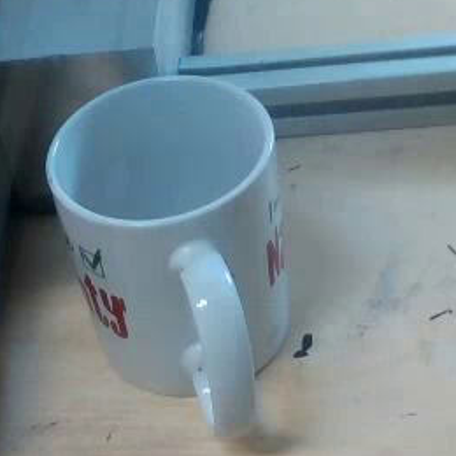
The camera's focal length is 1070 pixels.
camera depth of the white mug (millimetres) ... 357
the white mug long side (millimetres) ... 120
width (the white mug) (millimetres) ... 78
